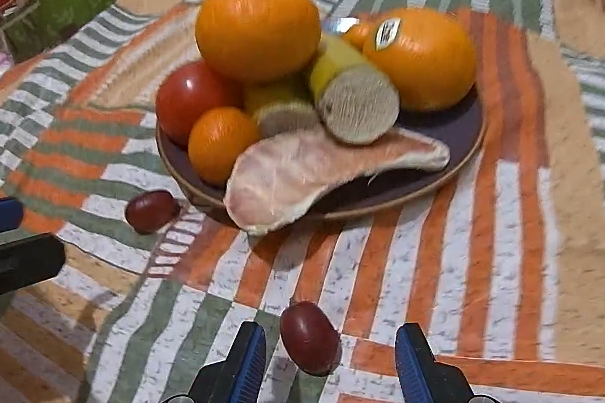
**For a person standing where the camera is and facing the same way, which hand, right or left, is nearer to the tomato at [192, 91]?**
left

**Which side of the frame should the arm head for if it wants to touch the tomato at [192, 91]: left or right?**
left

